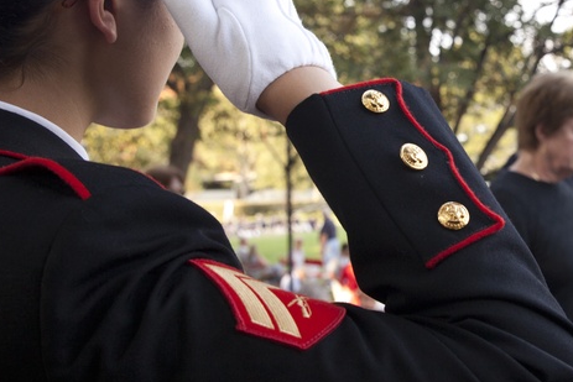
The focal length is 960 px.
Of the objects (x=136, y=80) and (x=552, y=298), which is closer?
(x=552, y=298)

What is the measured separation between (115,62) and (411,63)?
1218 cm

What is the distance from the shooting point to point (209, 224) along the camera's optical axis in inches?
41.4

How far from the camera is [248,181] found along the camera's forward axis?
61.2 meters

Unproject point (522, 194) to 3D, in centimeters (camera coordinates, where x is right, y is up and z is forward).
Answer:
(95, -2, 380)

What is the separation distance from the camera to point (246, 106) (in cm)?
109

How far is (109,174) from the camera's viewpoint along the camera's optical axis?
3.40ft

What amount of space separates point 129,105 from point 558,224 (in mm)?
2850

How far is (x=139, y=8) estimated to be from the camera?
116cm

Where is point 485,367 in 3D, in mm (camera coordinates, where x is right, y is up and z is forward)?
(186, -165, 894)

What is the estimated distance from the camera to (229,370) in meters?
0.90

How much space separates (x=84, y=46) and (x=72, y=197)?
0.26 metres

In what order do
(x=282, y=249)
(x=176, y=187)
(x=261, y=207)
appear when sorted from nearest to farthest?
(x=176, y=187) < (x=282, y=249) < (x=261, y=207)

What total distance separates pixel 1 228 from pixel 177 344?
0.71 feet

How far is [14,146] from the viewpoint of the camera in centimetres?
110

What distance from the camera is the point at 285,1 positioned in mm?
1092

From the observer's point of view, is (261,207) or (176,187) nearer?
(176,187)

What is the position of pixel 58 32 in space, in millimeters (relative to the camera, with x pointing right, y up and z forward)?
(-267, 188, 1157)

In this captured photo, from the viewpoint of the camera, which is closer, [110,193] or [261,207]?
[110,193]

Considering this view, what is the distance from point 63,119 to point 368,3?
14067 millimetres

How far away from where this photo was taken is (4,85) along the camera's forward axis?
1.18 m

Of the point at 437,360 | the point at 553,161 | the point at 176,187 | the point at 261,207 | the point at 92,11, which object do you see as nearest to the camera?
the point at 437,360

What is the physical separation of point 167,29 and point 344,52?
1268 cm
